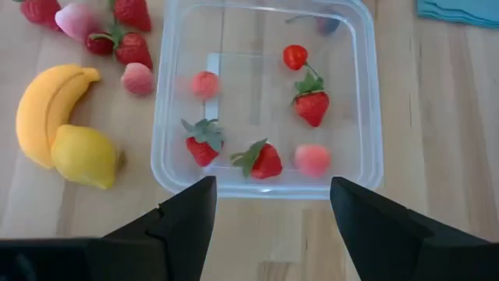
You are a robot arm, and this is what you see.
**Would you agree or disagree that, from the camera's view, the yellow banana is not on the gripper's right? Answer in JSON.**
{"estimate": "agree"}

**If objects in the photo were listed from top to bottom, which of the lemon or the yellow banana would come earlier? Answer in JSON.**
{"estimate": "the yellow banana"}

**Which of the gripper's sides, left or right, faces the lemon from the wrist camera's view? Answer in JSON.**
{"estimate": "left"}

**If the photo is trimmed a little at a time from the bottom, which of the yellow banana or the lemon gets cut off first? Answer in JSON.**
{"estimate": "the lemon"}

